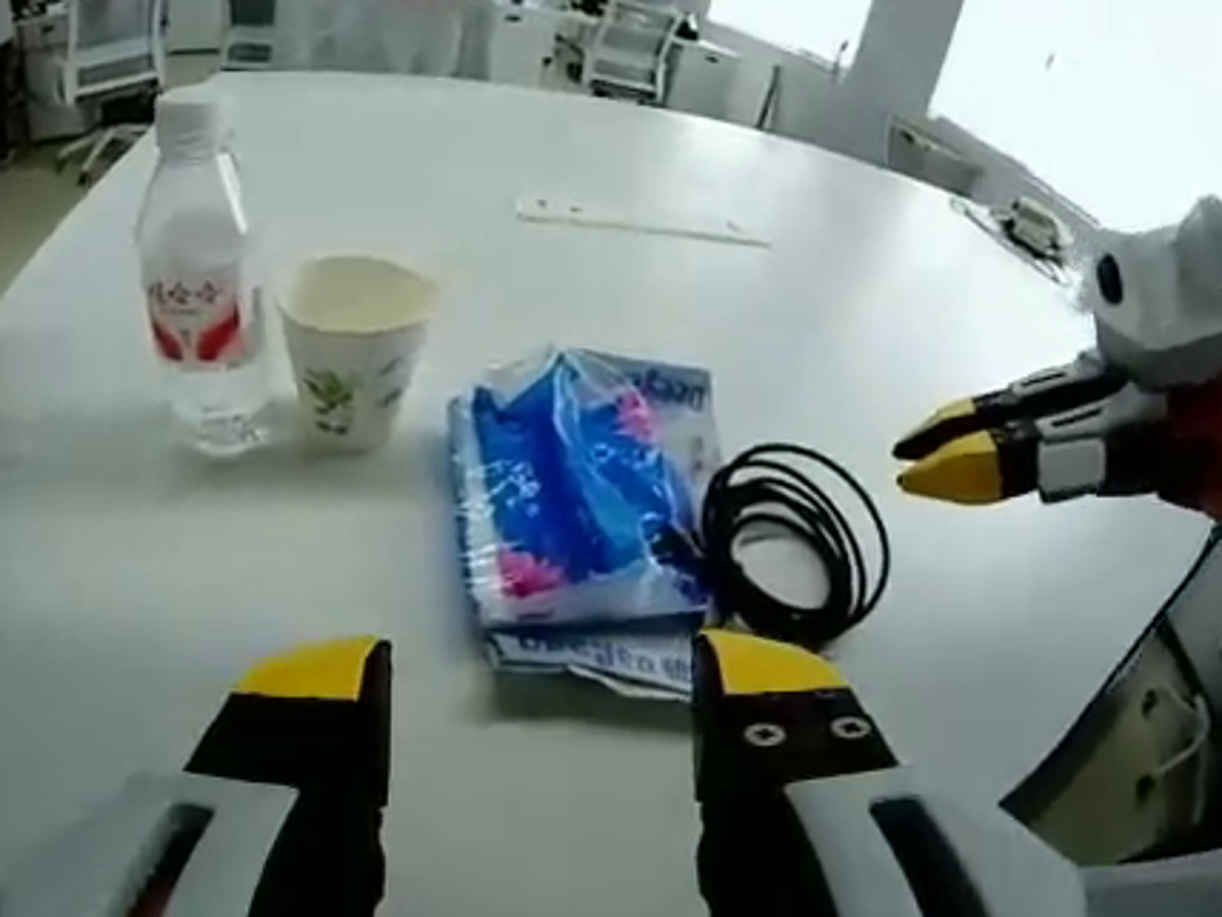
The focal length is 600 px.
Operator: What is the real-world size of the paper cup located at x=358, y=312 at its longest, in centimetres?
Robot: 9.2 centimetres
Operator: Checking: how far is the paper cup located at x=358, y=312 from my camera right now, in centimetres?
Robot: 29.1 centimetres
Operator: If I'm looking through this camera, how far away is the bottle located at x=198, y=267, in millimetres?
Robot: 206 millimetres
